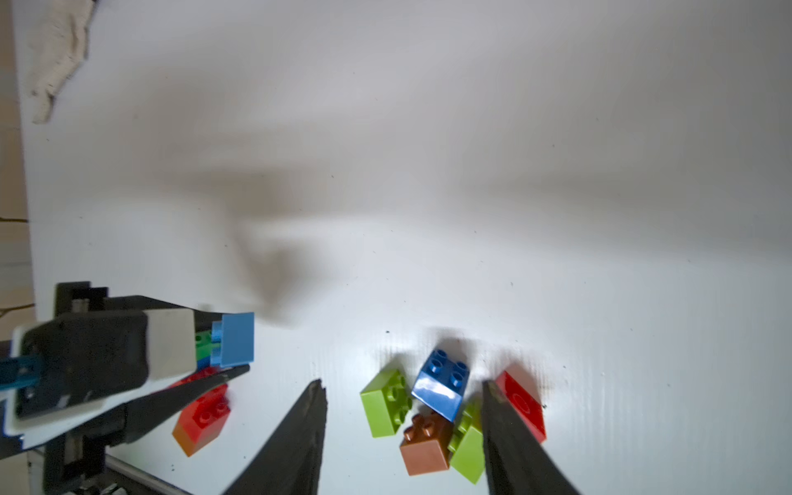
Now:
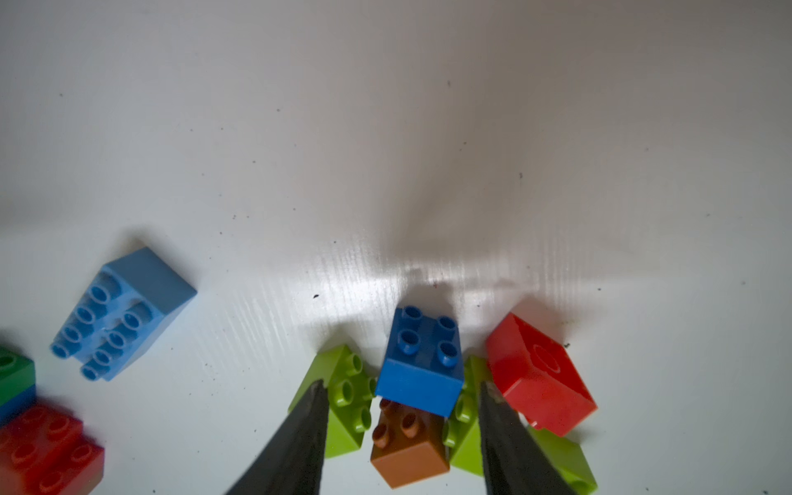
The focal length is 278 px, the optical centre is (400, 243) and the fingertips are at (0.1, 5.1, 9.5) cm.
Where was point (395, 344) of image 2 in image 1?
[427, 365]
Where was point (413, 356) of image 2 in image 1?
[437, 375]
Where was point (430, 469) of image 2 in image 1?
[436, 464]
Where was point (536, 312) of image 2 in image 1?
[520, 374]
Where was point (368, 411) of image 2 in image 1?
[404, 414]
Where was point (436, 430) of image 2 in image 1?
[443, 436]
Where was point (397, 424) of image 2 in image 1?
[420, 427]
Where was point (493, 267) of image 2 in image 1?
[495, 337]
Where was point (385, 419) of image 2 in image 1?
[413, 424]
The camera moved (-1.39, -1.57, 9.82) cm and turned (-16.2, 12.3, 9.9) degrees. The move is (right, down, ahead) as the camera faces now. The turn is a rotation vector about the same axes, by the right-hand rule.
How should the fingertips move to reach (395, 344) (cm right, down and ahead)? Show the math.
In image 1: (427, 365)
Lens distortion: small, but non-square pixels can throw off triangulation
Estimated depth ≈ 11.3 cm
Right of the camera ≈ -0.2 cm
Down from the camera ≈ 3.8 cm
From the fingertips = (right, down, depth) − fingertips = (-0.2, 3.8, 11.3) − (0.1, 5.1, 9.5) = (-0.3, -1.3, 1.8) cm
Between the fingers? no
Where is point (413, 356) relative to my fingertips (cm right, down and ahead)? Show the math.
In image 1: (437, 375)
Lens distortion: small, but non-square pixels can throw off triangulation
Estimated depth ≈ 10.9 cm
Right of the camera ≈ 0.5 cm
Down from the camera ≈ 4.1 cm
From the fingertips = (right, down, depth) − fingertips = (0.5, 4.1, 10.9) − (0.1, 5.1, 9.5) = (0.4, -1.0, 1.4) cm
Between the fingers? no
